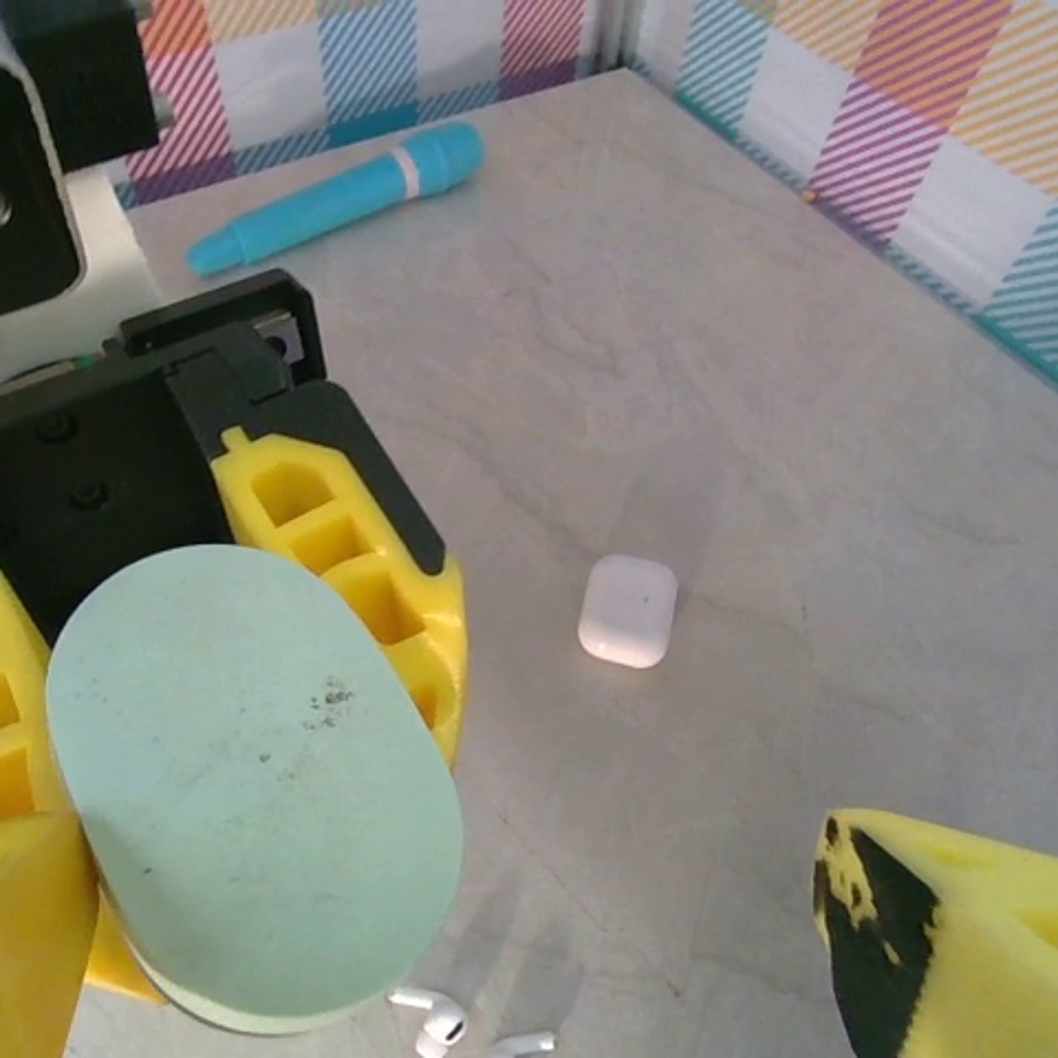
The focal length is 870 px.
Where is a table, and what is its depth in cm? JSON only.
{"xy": [807, 397], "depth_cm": 54.3}
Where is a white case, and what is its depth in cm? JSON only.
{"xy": [624, 609], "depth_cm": 42.9}
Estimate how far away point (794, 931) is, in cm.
36.1
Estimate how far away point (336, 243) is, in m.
0.630
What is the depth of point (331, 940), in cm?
8.5
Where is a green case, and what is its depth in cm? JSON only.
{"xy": [250, 805], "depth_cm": 9.0}
